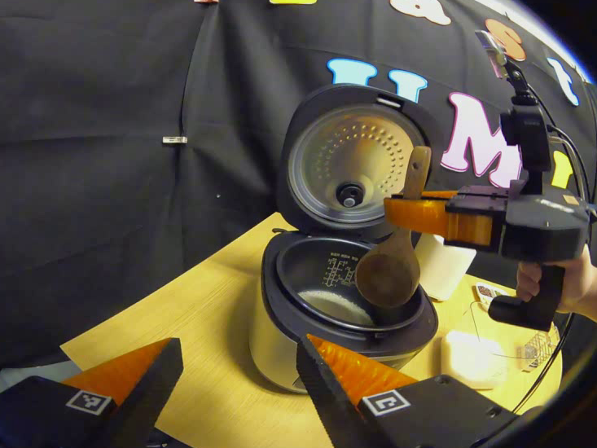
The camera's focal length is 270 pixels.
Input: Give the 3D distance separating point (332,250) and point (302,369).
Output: 29.3 cm
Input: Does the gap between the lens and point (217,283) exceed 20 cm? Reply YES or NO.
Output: YES
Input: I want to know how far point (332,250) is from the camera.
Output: 41.2 cm
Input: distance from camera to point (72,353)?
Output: 19.6 cm
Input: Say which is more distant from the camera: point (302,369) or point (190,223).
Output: point (190,223)
